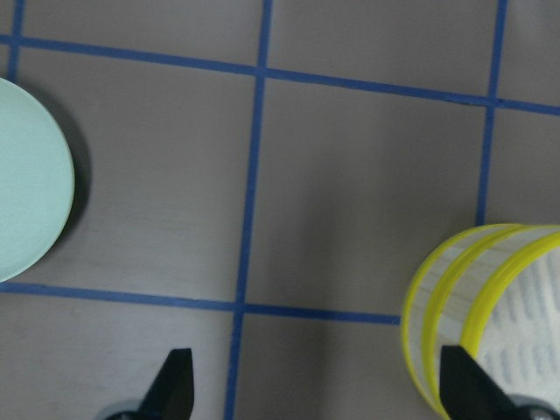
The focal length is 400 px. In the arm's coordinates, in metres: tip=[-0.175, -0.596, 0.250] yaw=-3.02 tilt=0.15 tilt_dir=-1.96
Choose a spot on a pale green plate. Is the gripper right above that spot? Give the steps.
Pale green plate: at (36, 157)
Spot straight below the gripper: (277, 273)
Error right in the picture ~ -0.234 m
Error up in the picture ~ 0.116 m
Picture right, in the arm's axes = (cos(yaw), sin(yaw)) = (cos(-3.02), sin(-3.02)) = (-0.993, -0.121)
Picture up, in the arm's axes = (-sin(yaw), cos(yaw)) = (0.121, -0.993)
Move = error right * picture right + error up * picture up = -0.234 * (-0.993, -0.121) + 0.116 * (0.121, -0.993) = (0.246, -0.087) m
New position = tip + move = (-0.175, -0.596) + (0.246, -0.087) = (0.071, -0.683) m
Length of the move = sqrt(0.246**2 + (-0.087)**2) = 0.261 m
Lined up (within 0.02 m)? 0.261 >= 0.02, so no
